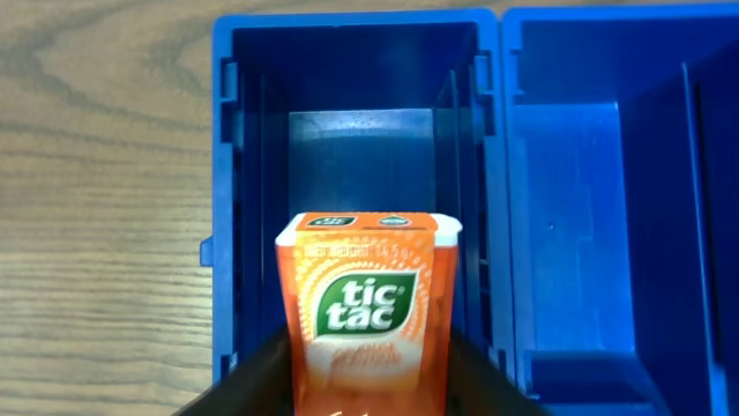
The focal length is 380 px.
(1) Compared with the jaws, is the blue plastic tray located at x=547, y=132 on the left or the right?
Solution: It's right for the blue plastic tray located at x=547, y=132.
(2) find the forward offset of the blue plastic tray located at x=547, y=132 from the fingertips along the gripper's pointing direction
Answer in centimetres. Round it.
Solution: I'd say 14 centimetres.
(3) My fingers need to get to the orange box located at x=367, y=261. Left or right, up or down, forward or back, by how much each in centimetres? Round it.
Solution: It needs 0 centimetres right, 3 centimetres up and 1 centimetre back.
(4) Tell me the up/down offset of the blue plastic tray located at x=547, y=132 relative to the end effector's line of sight in the wrist image. Answer in centimetres. Round it.
Solution: 2 centimetres up.
